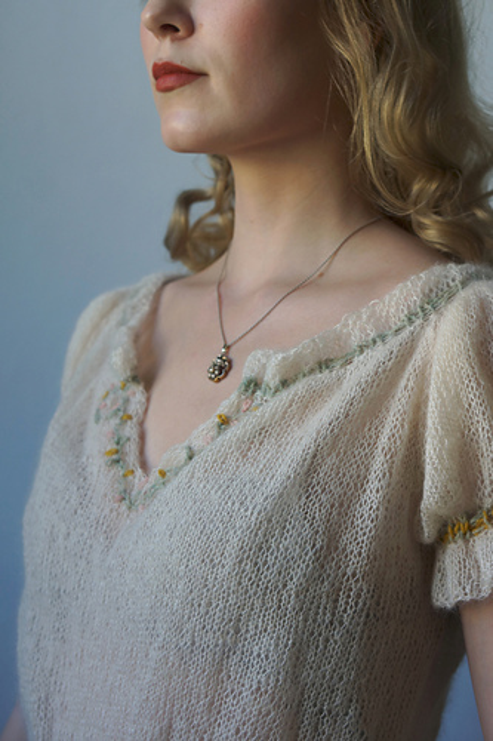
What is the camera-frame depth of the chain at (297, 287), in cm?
97.5
